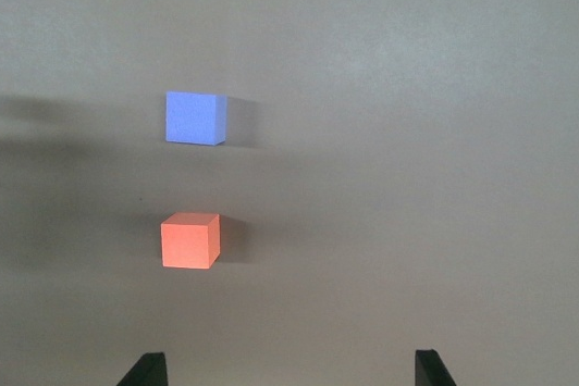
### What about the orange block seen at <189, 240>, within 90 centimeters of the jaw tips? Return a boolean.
True

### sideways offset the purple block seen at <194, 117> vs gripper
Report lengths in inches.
5.3 inches to the left

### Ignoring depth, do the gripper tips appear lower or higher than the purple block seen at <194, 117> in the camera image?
Lower

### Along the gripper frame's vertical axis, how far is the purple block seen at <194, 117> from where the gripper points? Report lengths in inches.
4.9 inches up

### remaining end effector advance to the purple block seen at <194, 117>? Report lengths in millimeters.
358 millimeters

